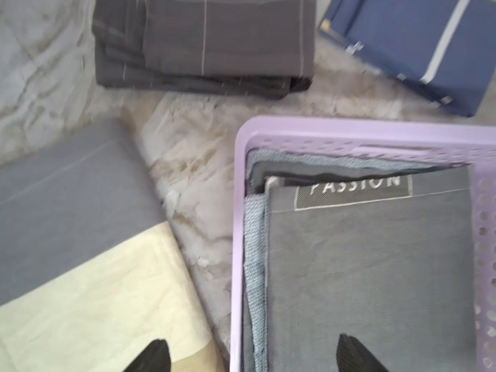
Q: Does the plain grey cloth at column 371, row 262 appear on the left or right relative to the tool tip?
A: right
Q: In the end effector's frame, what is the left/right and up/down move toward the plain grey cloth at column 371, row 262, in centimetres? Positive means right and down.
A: (10.2, 4.7)
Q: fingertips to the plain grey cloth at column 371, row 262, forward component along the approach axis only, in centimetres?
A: 10.7
